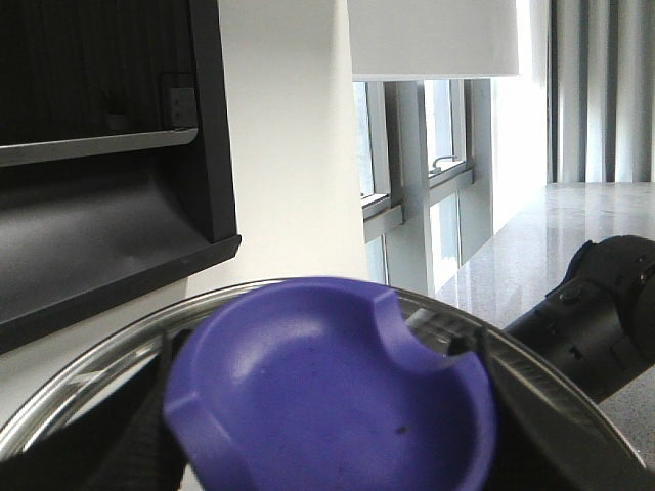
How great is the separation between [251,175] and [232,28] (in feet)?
0.543

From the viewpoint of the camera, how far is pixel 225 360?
0.326ft

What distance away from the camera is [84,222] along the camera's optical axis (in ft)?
1.306

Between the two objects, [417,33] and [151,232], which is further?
[417,33]

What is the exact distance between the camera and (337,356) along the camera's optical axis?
106 mm

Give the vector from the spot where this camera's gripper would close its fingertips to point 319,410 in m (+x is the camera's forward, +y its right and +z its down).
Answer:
(-0.019, -0.001, 0.003)

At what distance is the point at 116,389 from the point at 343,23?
753 millimetres

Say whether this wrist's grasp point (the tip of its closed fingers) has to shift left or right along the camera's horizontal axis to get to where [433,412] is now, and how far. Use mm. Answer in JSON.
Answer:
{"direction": "right", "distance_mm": 20}

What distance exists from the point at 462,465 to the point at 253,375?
4.2cm

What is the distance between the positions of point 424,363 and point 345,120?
2.318 ft

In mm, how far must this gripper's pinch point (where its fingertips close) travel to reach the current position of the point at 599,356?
244

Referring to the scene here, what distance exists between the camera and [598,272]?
31.7 centimetres

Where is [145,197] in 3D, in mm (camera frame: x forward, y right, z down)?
(454, -163, -24)

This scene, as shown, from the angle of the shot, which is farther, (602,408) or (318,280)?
(602,408)

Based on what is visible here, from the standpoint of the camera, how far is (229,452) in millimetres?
83

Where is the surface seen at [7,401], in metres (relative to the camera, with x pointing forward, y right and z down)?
(0.377, -0.237, 0.131)

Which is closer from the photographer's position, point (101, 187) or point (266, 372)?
point (266, 372)

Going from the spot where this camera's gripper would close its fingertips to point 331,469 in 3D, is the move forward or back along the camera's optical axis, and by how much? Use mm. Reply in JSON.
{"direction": "back", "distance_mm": 26}

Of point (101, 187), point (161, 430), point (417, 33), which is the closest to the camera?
point (161, 430)

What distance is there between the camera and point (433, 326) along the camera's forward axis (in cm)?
19.0

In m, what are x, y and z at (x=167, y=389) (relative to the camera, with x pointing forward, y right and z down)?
(0.091, -0.029, 0.029)

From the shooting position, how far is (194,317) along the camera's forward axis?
19.1 cm

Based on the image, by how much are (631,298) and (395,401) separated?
25.4cm

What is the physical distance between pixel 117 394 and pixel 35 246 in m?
0.327

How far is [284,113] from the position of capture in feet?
2.142

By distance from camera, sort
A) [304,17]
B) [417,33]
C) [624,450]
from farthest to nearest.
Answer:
1. [417,33]
2. [304,17]
3. [624,450]

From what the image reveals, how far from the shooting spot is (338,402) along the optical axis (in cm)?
9.9
